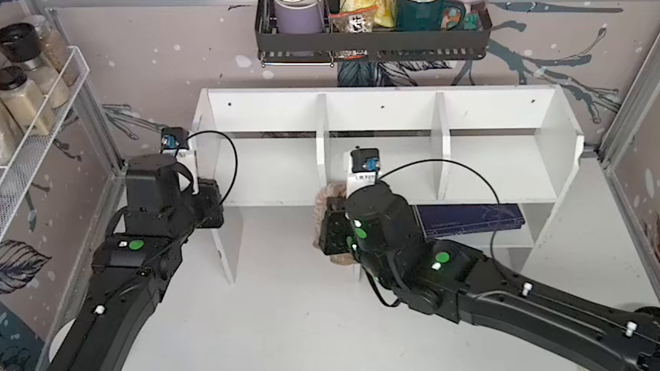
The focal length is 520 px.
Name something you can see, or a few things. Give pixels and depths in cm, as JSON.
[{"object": "green mug", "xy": [421, 1], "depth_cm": 81.1}, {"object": "lilac mug", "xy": [299, 2], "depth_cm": 80.8}, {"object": "clear plastic bag", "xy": [1, 137], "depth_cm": 71.6}]
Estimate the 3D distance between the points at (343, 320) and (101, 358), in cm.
55.5
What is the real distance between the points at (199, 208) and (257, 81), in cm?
50.3
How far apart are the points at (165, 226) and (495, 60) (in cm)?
80.7
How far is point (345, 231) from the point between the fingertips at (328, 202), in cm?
11.2
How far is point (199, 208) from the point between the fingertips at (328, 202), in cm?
19.1
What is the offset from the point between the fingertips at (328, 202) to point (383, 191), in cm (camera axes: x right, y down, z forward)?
6.5, -1.3, -19.7
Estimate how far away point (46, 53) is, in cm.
84.5
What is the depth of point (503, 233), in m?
0.93
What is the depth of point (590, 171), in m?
1.22
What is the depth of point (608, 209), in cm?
115.2
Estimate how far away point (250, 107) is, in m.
0.85
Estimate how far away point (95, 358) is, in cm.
47.1
